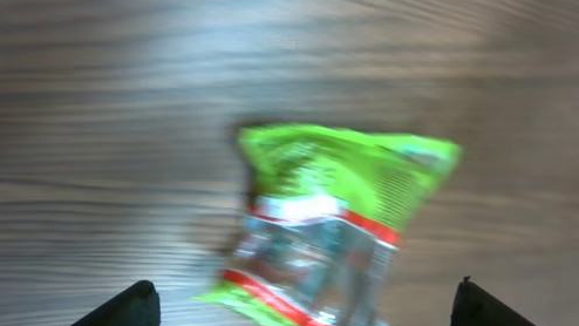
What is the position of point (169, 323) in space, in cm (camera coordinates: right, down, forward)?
(-7.9, 10.5, 25.0)

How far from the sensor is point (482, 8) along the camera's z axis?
0.879 feet

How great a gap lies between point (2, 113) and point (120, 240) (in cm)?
8.9

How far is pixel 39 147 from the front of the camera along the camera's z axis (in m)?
0.200

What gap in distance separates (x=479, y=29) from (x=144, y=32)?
0.744 ft

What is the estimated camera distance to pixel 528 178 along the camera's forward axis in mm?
329

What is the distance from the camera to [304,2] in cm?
22.6

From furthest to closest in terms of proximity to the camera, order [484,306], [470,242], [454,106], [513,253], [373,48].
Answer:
[513,253] → [470,242] → [454,106] → [373,48] → [484,306]

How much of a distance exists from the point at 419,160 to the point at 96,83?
191 millimetres

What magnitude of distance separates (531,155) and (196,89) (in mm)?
286

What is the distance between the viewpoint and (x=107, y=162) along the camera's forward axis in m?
0.212

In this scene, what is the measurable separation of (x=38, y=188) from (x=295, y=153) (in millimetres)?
140

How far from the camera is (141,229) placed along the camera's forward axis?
0.228 metres

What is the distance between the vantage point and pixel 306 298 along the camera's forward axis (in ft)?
0.739

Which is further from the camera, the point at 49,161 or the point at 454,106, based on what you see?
the point at 454,106

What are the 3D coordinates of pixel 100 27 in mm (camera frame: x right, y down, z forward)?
(-96, -69, 195)

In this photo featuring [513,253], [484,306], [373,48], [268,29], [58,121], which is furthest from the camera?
[513,253]

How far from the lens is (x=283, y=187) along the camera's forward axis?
0.219m

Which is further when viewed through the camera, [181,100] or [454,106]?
[454,106]

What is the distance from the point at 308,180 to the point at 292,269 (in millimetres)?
54

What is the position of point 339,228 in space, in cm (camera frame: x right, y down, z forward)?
(3.1, 4.0, 23.2)

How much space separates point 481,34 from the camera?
273mm

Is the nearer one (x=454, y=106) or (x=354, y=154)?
(x=354, y=154)
